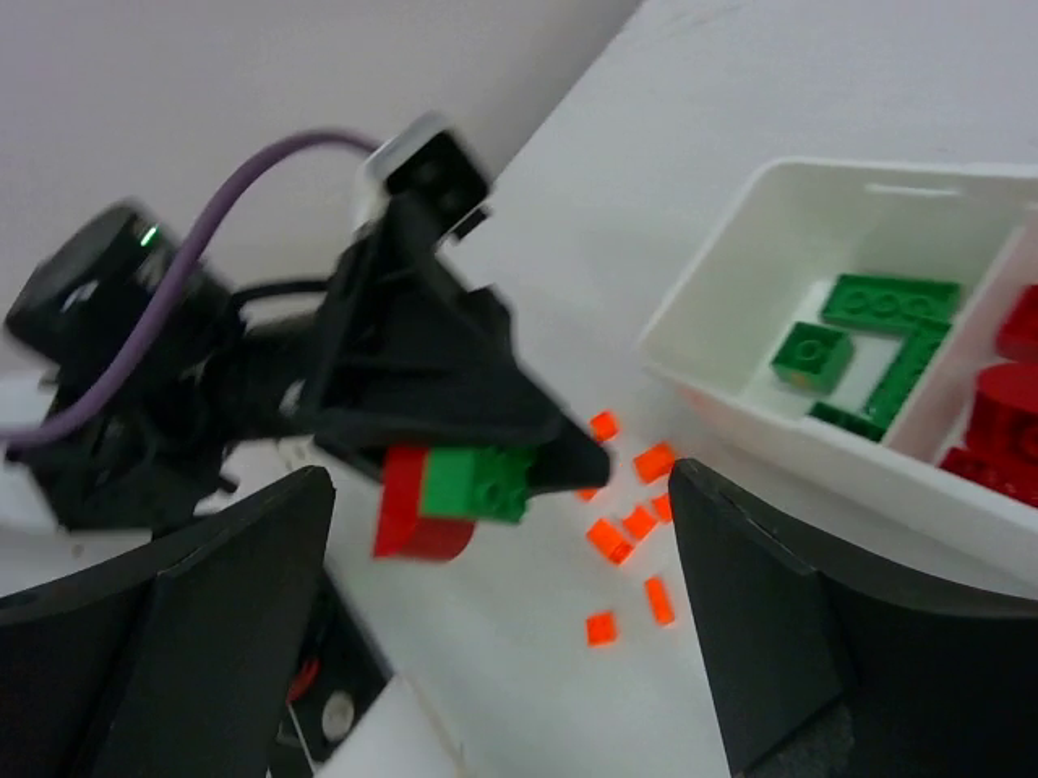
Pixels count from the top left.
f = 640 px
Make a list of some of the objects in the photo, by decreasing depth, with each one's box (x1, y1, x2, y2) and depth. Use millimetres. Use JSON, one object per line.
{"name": "small orange piece", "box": [634, 442, 676, 483], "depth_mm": 390}
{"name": "small orange piece", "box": [621, 504, 658, 541], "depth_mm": 382}
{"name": "small orange piece", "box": [585, 519, 633, 566], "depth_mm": 380}
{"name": "white plastic bin", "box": [641, 160, 1038, 580], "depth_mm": 368}
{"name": "small orange piece", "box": [585, 611, 618, 647], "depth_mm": 361}
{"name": "small orange piece", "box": [644, 575, 676, 626], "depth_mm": 349}

